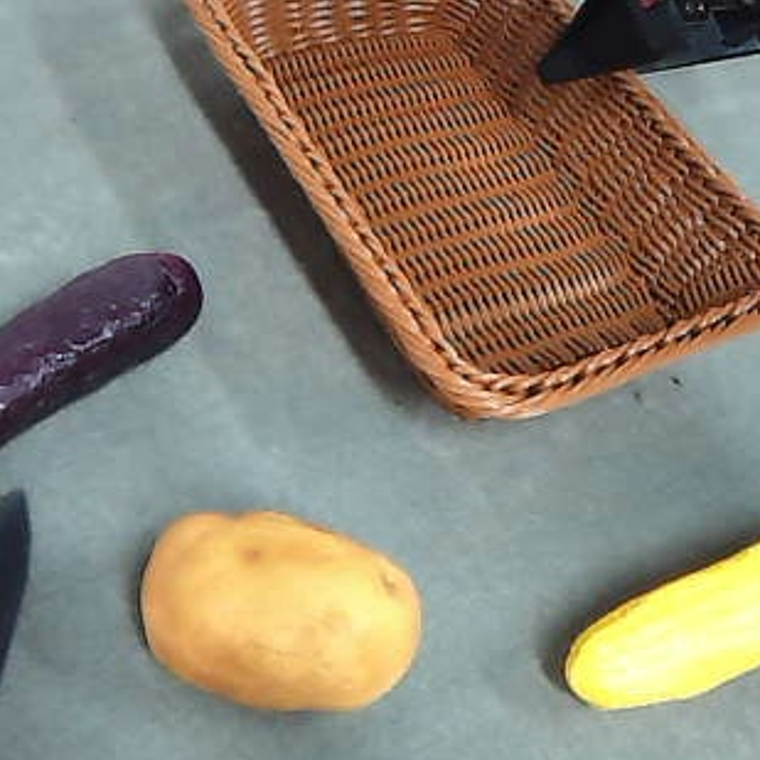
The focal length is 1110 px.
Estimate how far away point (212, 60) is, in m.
0.586
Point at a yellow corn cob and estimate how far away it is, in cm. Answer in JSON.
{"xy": [687, 628], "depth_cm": 39.9}
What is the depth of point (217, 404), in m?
0.453
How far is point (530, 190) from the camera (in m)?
0.571
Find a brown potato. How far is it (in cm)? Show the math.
Location: (281, 613)
Endpoints: (144, 565), (412, 663)
Span in the image = √((412 − 144)² + (663 − 565)²) = 285 px
Real span ≈ 9.3 cm
Distance from the camera = focal length × real span ÷ span in the image = 1110 × 9.3 ÷ 285 = 36.2 cm
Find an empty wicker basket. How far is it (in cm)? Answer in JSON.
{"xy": [598, 380], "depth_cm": 42.9}
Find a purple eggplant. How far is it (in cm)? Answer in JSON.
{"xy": [25, 372], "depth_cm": 40.4}
